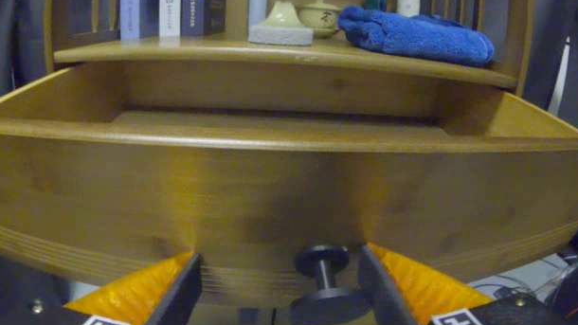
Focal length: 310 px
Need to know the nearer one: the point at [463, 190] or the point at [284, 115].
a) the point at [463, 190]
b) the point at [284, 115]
a) the point at [463, 190]
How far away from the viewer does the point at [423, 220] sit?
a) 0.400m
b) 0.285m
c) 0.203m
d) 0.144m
d) 0.144m
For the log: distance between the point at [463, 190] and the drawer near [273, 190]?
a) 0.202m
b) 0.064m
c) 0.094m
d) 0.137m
c) 0.094m
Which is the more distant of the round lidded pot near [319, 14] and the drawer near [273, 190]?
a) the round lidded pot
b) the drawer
a) the round lidded pot
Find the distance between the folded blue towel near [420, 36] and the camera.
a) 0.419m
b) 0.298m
b) 0.298m
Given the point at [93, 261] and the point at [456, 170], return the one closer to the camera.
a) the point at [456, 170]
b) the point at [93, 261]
a) the point at [456, 170]
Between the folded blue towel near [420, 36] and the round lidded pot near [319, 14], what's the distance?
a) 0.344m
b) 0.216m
b) 0.216m
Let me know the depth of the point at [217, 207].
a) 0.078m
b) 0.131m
b) 0.131m
